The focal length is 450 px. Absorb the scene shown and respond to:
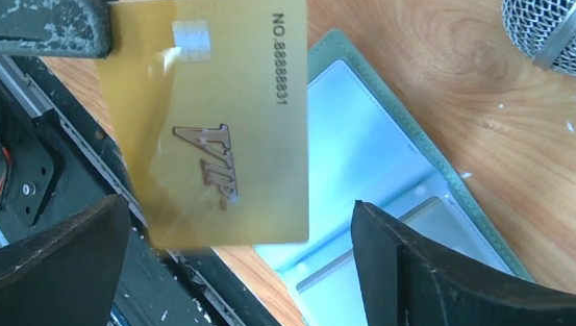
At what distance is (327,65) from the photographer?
0.642ft

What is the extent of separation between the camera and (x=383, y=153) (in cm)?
19.7

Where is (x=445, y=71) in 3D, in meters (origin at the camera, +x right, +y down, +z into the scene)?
(0.067, -0.039, 0.195)

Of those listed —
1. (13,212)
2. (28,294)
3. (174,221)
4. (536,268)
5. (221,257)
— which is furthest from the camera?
(13,212)

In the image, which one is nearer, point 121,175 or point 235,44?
point 235,44

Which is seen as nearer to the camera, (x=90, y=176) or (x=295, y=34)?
(x=295, y=34)

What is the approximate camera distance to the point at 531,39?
0.146 metres

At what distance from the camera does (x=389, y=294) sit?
0.110m

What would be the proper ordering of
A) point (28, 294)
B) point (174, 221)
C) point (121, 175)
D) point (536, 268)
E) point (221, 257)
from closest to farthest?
point (28, 294) < point (174, 221) < point (536, 268) < point (221, 257) < point (121, 175)

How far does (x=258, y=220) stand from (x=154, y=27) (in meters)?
0.057

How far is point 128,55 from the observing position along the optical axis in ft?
0.343

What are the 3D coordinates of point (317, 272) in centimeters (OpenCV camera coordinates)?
(1.4, 5.3, 21.8)

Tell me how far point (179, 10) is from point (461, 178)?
14.3cm

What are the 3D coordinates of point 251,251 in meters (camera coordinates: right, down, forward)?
(-0.021, 0.049, 0.250)

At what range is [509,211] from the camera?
187mm

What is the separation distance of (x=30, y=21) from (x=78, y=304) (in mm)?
68

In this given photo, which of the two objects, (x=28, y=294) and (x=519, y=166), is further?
(x=519, y=166)

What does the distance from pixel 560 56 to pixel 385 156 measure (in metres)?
0.075

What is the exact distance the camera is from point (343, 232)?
0.214 meters

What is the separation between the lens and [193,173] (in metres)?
0.118

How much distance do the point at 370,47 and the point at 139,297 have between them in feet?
0.718

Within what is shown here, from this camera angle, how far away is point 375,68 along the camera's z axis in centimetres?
21.0
